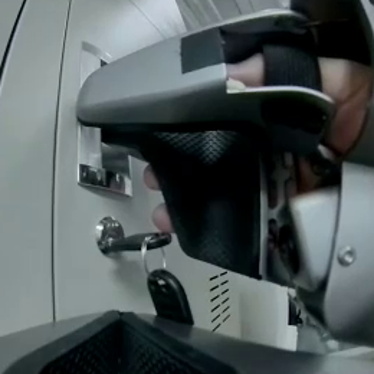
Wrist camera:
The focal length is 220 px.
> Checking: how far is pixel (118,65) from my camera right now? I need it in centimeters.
Looks like 10.3 cm.
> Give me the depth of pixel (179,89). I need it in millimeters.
I'd say 93 mm.
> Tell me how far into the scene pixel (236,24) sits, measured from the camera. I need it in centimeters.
Close to 9.2 cm.
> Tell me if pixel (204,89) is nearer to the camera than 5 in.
Yes
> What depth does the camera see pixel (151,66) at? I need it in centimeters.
Somewhere near 9.9 cm.
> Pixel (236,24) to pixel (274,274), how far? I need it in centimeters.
~13.5 cm
